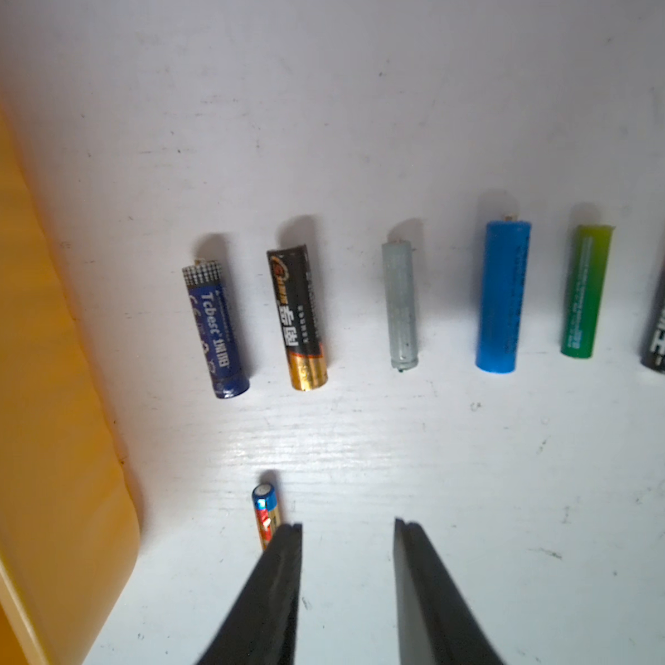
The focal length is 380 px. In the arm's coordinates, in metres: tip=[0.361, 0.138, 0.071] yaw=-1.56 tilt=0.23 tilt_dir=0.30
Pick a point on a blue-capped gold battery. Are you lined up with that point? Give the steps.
Blue-capped gold battery: at (266, 506)
Going straight down, the gripper lands at: (354, 424)
Gap right in the picture: about -0.036 m
Gap up in the picture: about -0.034 m
Picture right, in the arm's axes = (cos(yaw), sin(yaw)) = (cos(-1.56), sin(-1.56)) = (0.011, -1.000)
Picture up, in the arm's axes = (-sin(yaw), cos(yaw)) = (1.000, 0.011)
Move = gap right * picture right + gap up * picture up = -0.036 * (0.011, -1.000) + (-0.034) * (1.000, 0.011) = (-0.034, 0.036) m
Target = tip + move = (0.361, 0.138) + (-0.034, 0.036) = (0.327, 0.174) m
Length of the move = sqrt((-0.034)^2 + 0.036^2) = 0.050 m
Lined up (within 0.02 m)? 0.050 >= 0.02, so no
